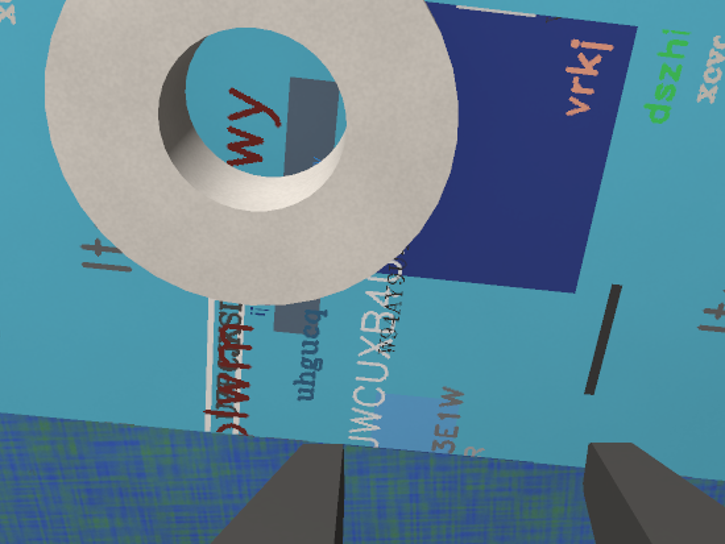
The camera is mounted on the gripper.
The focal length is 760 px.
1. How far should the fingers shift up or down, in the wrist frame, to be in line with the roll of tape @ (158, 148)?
It's 1.9 centimetres up.
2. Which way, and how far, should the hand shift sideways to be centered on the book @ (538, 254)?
Around 2.4 centimetres to the right.
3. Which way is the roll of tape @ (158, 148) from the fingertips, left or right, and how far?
I'd say 4.7 centimetres to the left.
